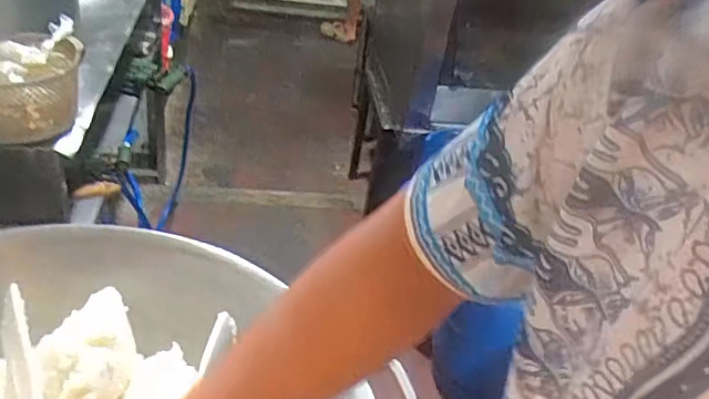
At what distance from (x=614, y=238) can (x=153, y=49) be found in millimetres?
1779

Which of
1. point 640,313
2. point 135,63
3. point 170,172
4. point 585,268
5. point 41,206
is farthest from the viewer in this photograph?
point 170,172

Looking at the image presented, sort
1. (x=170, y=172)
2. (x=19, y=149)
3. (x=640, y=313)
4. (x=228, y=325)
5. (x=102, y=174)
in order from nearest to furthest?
(x=640, y=313), (x=228, y=325), (x=19, y=149), (x=102, y=174), (x=170, y=172)

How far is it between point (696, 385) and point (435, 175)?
20.5cm

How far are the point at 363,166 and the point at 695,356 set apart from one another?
257.4 cm

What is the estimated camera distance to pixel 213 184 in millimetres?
2203

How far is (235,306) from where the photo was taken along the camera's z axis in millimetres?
786

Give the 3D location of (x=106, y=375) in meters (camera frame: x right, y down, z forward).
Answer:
(-0.224, 0.159, 0.566)

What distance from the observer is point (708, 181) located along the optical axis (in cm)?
23.0

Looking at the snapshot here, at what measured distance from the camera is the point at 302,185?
2321mm

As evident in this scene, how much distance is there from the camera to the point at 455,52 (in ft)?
5.107

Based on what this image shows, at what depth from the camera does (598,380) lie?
0.878ft

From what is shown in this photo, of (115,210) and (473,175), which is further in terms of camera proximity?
(115,210)

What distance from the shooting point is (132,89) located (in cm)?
161.9

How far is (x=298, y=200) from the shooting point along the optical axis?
7.507 feet

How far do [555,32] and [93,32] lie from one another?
104.4cm

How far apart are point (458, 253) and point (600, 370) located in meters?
0.127

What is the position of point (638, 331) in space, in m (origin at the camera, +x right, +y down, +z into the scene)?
(0.111, 0.052, 0.249)

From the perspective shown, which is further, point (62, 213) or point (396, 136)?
point (396, 136)

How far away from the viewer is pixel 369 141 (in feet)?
8.861

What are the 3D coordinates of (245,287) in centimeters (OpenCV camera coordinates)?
(-13.8, 11.1, 79.2)

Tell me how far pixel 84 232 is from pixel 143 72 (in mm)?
1023

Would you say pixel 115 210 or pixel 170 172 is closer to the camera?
pixel 115 210
